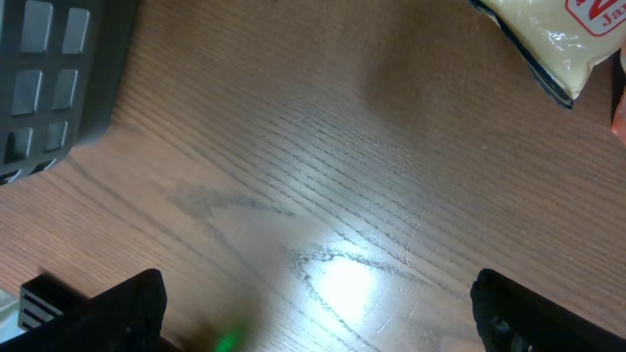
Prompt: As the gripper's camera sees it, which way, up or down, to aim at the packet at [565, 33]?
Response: up

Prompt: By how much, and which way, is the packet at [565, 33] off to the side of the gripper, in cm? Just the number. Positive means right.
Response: 10.5

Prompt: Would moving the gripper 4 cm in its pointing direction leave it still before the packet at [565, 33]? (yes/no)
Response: yes

